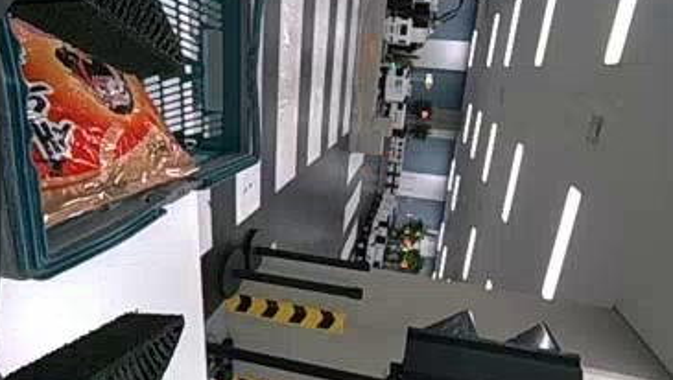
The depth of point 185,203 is 2.0 ft.
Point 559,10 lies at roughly 17.2 ft from the camera.
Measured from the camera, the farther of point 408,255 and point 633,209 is point 408,255.
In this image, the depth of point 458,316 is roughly 6.4 ft.
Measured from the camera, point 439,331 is 5.8 ft away.
